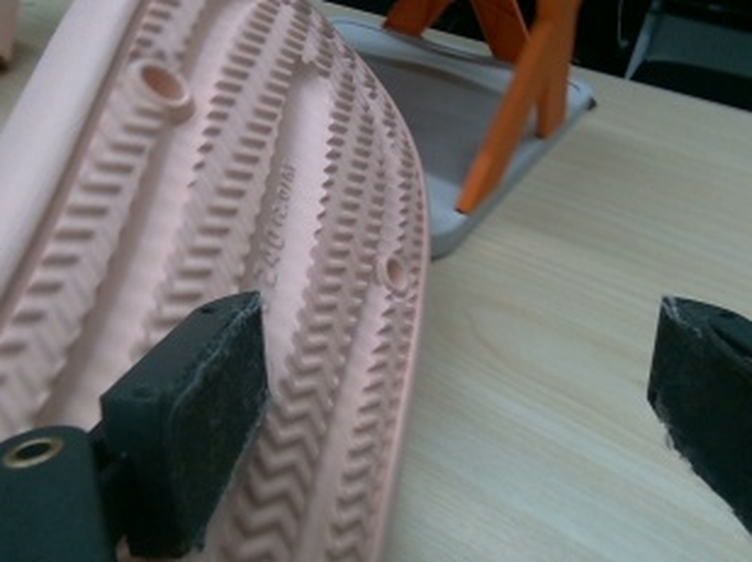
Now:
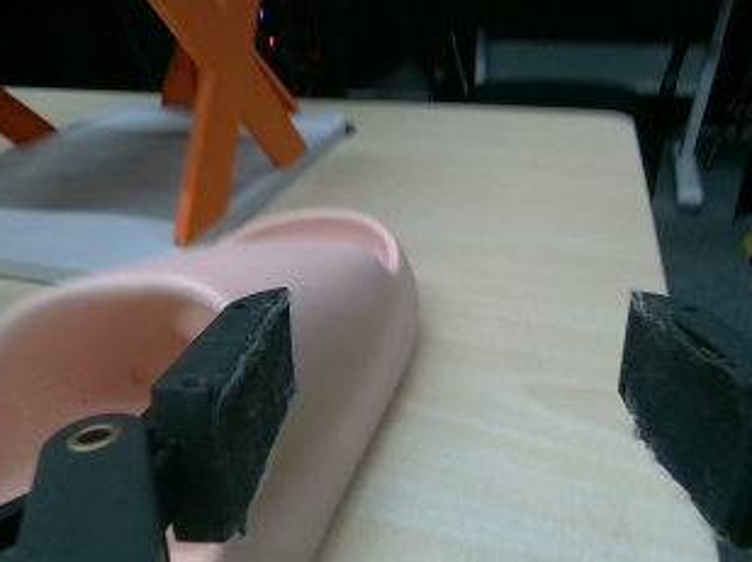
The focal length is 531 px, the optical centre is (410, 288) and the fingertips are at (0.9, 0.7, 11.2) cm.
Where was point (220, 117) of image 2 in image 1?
[535, 78]
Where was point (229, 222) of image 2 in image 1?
[498, 193]
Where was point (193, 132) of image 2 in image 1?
[506, 87]
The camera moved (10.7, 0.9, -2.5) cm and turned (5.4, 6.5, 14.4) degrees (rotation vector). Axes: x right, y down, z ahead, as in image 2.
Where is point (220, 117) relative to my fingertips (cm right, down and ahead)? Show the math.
Match in image 1: (535, 78)
Lens distortion: small
With the camera's turn undone = (535, 78) rotated by (-5.4, -6.5, -14.4) degrees = (423, 120)
Shift in x = 423 − 220 = 203 px
Pixels from centre = 423 − 410 = 13 px
Depth = (focal length × move right − pixels from centre × move ahead) / shift = (531 × 10.7 − 13 × (-2.5)) / 203 = (5681.7 − (-32.5)) / 203 = 5714.2 / 203 = 28.1 cm
Right of the camera = (x − centre x) × depth / focal length = (220 − 410) × 28.1 / 531 = -10.1 cm
Down from the camera = (y − centre y) × depth / focal length = (117 − 288) × 28.1 / 531 = -9.0 cm
Offset = (right, down, depth) − fingertips = (-10.1, -9.0, 28.1) − (0.9, 0.7, 11.2) = (-11.0, -9.7, 16.9) cm
Would the fingertips close on that exact spot? no
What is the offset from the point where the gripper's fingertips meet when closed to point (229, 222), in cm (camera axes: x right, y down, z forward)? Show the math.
Match in image 1: (498, 193)
Lens distortion: small
With the camera's turn undone = (498, 193) rotated by (-5.4, -6.5, -14.4) degrees = (417, 233)
Shift in x = 417 − 229 = 188 px
Pixels from centre = 417 − 410 = 7 px
Depth = (focal length × move right − pixels from centre × move ahead) / shift = (531 × 10.7 − 7 × (-2.5)) / 188 = (5681.7 − (-17.5)) / 188 = 5699.2 / 188 = 30.3 cm
Right of the camera = (x − centre x) × depth / focal length = (229 − 410) × 30.3 / 531 = -10.3 cm
Down from the camera = (y − centre y) × depth / focal length = (222 − 288) × 30.3 / 531 = -3.8 cm
Offset = (right, down, depth) − fingertips = (-10.3, -3.8, 30.3) − (0.9, 0.7, 11.2) = (-11.2, -4.5, 19.1) cm
Would the fingertips close on that exact spot? no
